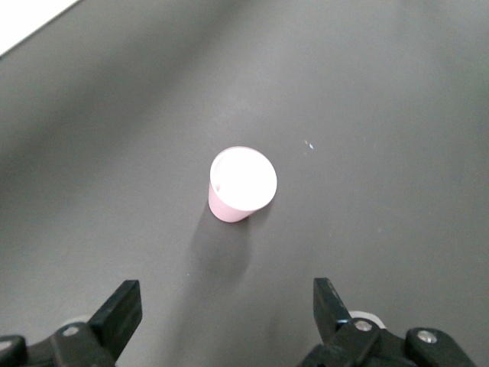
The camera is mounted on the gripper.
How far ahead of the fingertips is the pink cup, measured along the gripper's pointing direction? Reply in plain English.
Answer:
The pink cup is 0.207 metres ahead.
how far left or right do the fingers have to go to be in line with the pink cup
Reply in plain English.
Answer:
Looks like 0.006 metres right.
